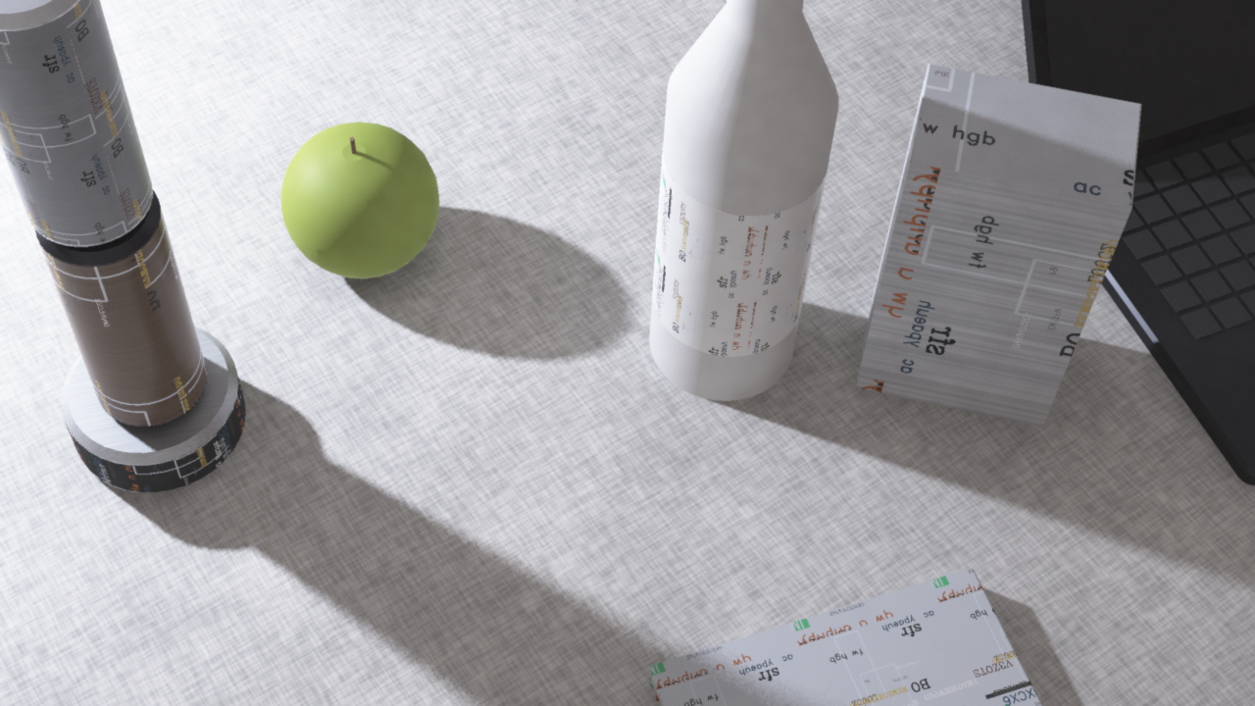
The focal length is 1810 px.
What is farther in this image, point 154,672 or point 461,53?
point 461,53

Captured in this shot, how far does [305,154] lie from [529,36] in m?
0.20

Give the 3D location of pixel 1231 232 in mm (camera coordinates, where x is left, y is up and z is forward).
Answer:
(-330, 66, 985)

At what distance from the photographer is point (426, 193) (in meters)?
0.93

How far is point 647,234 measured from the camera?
3.242 feet

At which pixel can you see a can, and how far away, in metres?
(131, 322), 0.794 metres

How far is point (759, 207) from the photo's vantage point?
2.624 feet

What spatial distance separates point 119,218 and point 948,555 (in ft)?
1.38

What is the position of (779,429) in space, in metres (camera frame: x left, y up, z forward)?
(-0.078, -0.039, 0.918)

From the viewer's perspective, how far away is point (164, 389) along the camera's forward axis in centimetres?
84.2

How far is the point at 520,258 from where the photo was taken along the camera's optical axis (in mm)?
976

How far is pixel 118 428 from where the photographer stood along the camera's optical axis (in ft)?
2.84

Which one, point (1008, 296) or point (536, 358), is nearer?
point (1008, 296)

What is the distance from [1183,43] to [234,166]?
53.1 centimetres

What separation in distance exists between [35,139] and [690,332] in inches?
12.98

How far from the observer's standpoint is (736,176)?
783mm

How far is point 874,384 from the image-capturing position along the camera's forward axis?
92.7 cm
